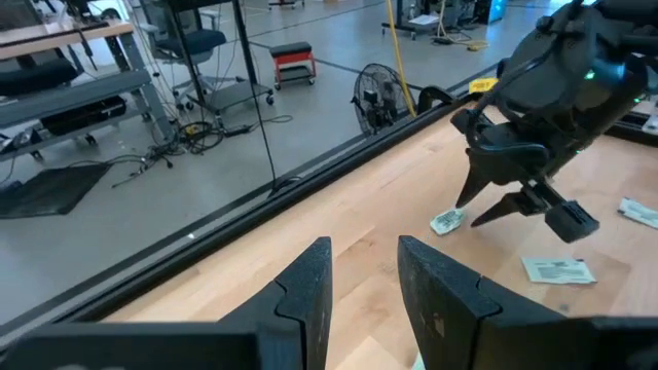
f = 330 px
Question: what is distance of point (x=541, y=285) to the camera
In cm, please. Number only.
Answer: 34

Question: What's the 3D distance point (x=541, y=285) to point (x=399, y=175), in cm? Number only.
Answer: 24

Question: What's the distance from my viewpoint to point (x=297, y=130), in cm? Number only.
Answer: 257

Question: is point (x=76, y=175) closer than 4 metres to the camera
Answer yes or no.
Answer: Yes

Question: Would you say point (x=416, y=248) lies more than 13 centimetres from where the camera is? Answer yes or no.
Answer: No

